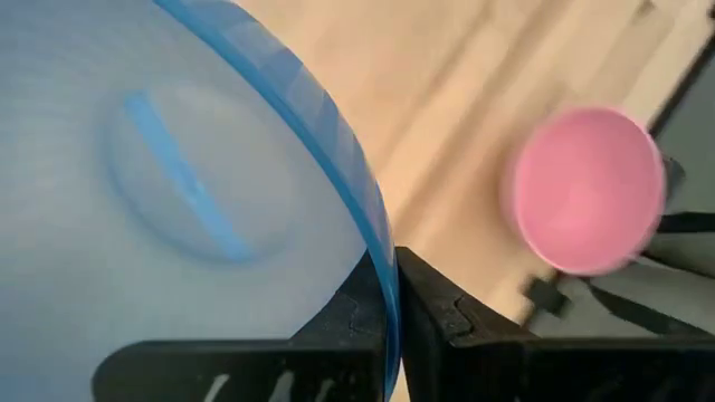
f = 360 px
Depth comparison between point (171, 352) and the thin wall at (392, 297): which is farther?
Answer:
the thin wall at (392, 297)
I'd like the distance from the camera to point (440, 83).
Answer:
approximately 36.2 centimetres
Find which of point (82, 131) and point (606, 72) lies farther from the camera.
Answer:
point (606, 72)
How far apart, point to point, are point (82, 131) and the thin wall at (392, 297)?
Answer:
approximately 12.5 centimetres
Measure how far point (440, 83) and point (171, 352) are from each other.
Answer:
approximately 36.9 centimetres
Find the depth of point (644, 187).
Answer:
approximately 34.5 centimetres
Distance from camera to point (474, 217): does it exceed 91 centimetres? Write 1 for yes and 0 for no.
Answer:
0
